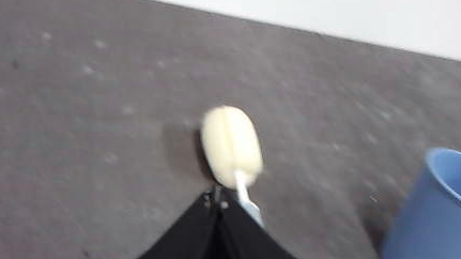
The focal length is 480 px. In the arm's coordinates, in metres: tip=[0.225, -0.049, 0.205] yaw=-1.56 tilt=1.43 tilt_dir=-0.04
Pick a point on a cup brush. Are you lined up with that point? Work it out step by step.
Cup brush: pixel (232, 148)
Where the gripper would land if lowered vertically: below the image
Error right in the image ≈ 0.061 m
Error up in the image ≈ 0.263 m
Image right, in the arm's axes = (cos(yaw), sin(yaw)) = (cos(-1.56), sin(-1.56)) = (0.011, -1.000)
Image up, in the arm's axes = (-sin(yaw), cos(yaw)) = (1.000, 0.011)
Move = error right * image right + error up * image up = 0.061 * (0.011, -1.000) + 0.263 * (1.000, 0.011) = (0.264, -0.058) m
New position = tip + move = (0.225, -0.049) + (0.264, -0.058) = (0.489, -0.107) m
Length of the move = sqrt(0.264^2 + (-0.058)^2) = 0.270 m
Lined up (within 0.02 m)? 0.270 >= 0.02, so no
